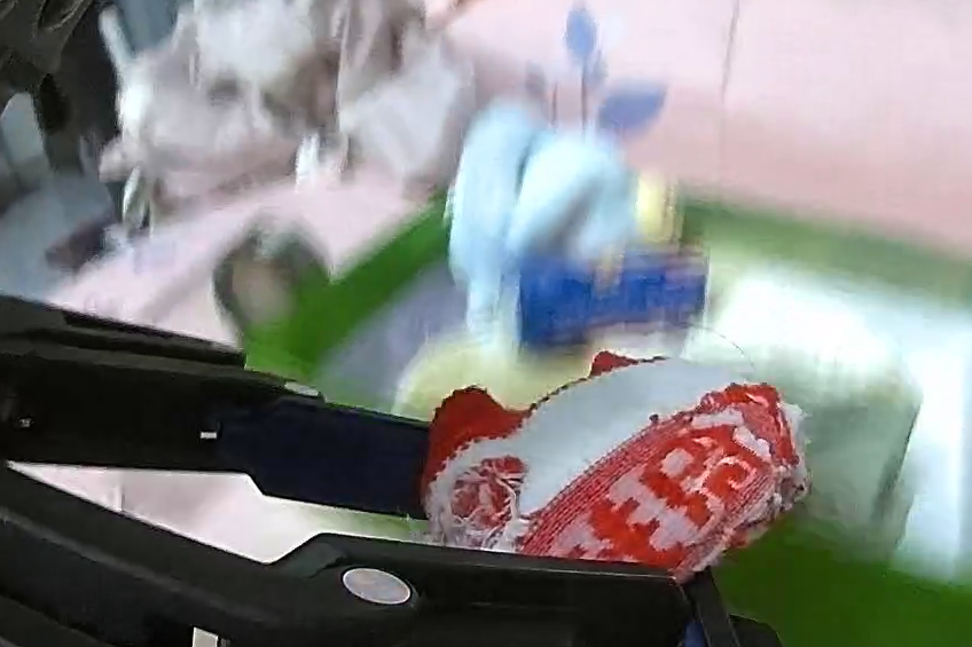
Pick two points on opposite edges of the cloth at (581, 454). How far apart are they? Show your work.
Actual size ~ 6.5 cm
Opposite edges: (429, 433), (806, 486)
Apparent size = sqrt((806 - 429)**2 + (486 - 433)**2) = 381 px
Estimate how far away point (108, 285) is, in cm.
40.1
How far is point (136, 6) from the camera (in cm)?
119.8
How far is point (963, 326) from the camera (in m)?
0.310
